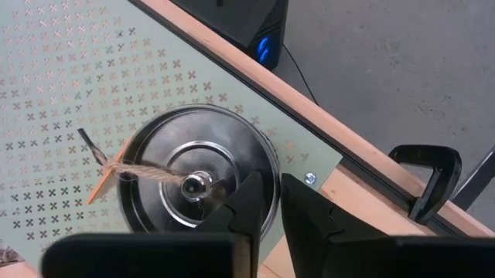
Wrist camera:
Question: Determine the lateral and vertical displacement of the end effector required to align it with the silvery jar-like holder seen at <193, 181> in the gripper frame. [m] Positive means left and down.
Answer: [+0.03, +0.00]

